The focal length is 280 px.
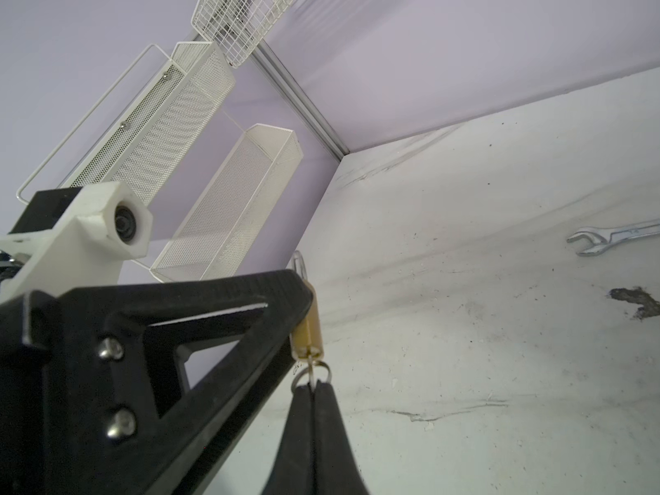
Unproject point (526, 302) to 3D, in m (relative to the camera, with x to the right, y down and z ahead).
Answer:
(0.197, 0.051, 0.298)

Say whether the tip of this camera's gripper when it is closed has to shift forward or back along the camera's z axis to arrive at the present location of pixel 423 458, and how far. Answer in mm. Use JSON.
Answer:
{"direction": "forward", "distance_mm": 189}

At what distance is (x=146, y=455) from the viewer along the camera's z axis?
67 mm

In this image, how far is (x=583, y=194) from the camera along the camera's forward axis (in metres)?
0.315

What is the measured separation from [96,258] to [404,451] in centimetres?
31.7

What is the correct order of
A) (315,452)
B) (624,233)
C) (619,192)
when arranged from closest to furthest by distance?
(315,452)
(624,233)
(619,192)

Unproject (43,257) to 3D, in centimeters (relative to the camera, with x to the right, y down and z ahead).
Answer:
(-11.5, 0.4, 10.3)

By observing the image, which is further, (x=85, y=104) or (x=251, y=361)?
(x=85, y=104)

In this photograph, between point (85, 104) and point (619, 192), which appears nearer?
point (619, 192)

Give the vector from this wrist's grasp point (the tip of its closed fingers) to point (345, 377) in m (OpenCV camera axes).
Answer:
(0.028, 0.117, 0.290)

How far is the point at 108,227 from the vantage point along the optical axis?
4.79 inches

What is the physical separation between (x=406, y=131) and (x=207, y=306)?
24.21 inches

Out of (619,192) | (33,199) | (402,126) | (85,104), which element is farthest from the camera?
(402,126)

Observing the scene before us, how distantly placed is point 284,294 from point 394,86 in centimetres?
55.3

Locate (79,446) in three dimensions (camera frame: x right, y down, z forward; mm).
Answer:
(-60, 45, 64)

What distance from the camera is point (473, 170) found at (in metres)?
0.427

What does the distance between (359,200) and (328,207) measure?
9.3 centimetres

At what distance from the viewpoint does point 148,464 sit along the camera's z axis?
6.6 centimetres

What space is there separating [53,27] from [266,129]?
1.121 feet

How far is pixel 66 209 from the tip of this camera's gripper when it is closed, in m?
0.134

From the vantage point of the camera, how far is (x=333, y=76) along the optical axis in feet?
1.921

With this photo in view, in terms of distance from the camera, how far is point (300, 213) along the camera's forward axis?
701mm

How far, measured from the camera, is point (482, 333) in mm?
308

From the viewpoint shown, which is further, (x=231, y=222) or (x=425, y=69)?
(x=231, y=222)

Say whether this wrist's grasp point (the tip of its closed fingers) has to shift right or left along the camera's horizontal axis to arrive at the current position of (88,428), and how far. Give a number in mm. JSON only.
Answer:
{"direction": "left", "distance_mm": 52}

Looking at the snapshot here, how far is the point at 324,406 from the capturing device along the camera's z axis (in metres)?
0.081

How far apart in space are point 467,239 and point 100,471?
1.292 ft
